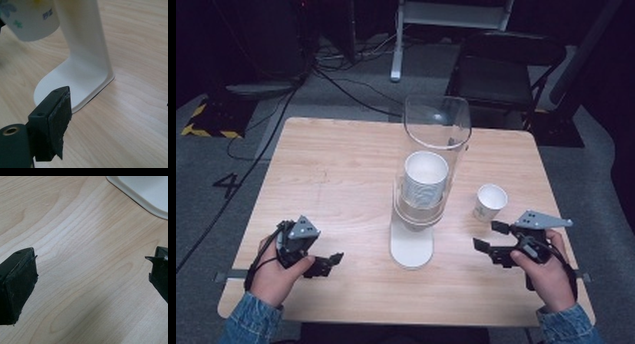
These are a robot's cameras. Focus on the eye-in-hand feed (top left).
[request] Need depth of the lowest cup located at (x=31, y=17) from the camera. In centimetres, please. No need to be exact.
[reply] The camera is separated from the lowest cup located at (x=31, y=17) by 16cm.
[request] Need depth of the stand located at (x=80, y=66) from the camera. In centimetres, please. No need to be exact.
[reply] The camera is separated from the stand located at (x=80, y=66) by 28cm.
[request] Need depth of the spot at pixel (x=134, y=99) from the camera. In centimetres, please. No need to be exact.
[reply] The camera is separated from the spot at pixel (x=134, y=99) by 22cm.
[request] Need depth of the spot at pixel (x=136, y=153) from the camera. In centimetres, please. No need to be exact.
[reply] The camera is separated from the spot at pixel (x=136, y=153) by 17cm.
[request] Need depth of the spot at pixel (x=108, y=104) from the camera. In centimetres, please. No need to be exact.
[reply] The camera is separated from the spot at pixel (x=108, y=104) by 22cm.
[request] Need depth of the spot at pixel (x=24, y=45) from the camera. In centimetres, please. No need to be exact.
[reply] The camera is separated from the spot at pixel (x=24, y=45) by 41cm.
